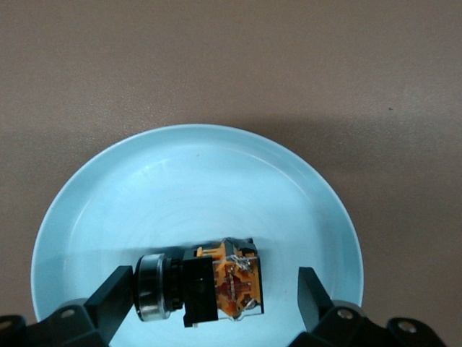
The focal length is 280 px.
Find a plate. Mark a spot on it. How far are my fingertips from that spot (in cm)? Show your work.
Where the fingertips would meet: pixel (215, 282), depth ~ 16.4 cm
Plate: pixel (177, 186), depth ~ 16.0 cm
Ahead = object depth - fingertip depth = 16.0 - 16.4 = -0.4 cm
Right of the fingertips ~ -2.2 cm
Down from the fingertips ~ -5.7 cm
Distance = sqrt(ahead**2 + right**2 + down**2) = sqrt((-0.4)**2 + (-2.2)**2 + (-5.7)**2) = 6.1 cm
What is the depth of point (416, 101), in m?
0.17
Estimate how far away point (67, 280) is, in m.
0.16
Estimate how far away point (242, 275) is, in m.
0.15
